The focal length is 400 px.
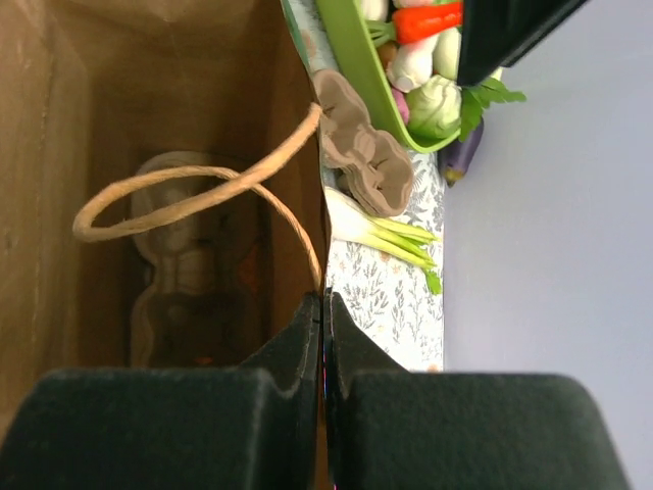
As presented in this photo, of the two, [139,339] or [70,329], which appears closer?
[70,329]

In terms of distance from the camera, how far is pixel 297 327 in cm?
10.7

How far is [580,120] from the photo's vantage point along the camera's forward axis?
64.3 cm

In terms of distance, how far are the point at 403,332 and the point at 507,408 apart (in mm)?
654

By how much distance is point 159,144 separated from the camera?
0.930 feet

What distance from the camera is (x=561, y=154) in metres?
0.66

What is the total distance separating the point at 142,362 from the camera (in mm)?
269

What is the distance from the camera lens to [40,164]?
6.83 inches

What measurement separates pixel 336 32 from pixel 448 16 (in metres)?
0.15

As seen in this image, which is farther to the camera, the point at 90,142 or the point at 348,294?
the point at 348,294

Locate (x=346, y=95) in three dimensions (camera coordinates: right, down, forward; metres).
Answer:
(0.025, -0.194, 0.504)

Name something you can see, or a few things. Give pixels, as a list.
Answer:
- twine handle (194,194)
- cardboard cup carrier (189,276)

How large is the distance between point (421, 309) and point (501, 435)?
0.70 m

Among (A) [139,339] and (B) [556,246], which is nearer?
(A) [139,339]

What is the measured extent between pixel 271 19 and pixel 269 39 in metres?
0.01

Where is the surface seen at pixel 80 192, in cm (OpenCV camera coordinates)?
(-12.9, -3.0, 20.8)

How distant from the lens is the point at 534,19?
0.19m

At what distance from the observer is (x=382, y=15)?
527 millimetres
